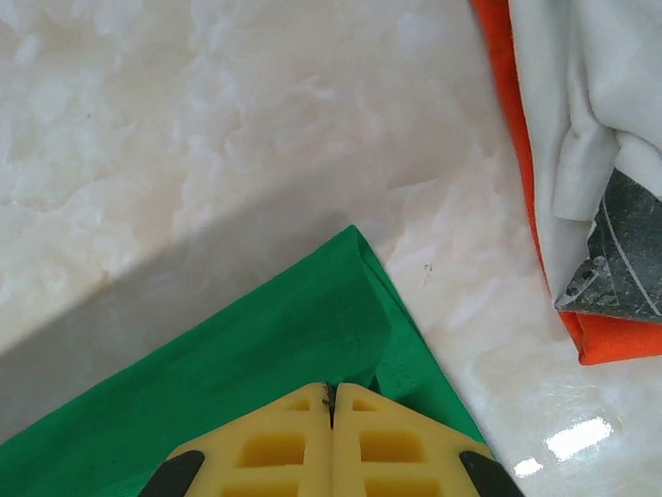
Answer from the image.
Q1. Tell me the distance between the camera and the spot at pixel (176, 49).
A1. approximately 201 mm

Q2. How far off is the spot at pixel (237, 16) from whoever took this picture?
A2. approximately 195 mm

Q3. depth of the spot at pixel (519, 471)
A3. approximately 177 mm

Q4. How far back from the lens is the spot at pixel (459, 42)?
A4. approximately 178 mm

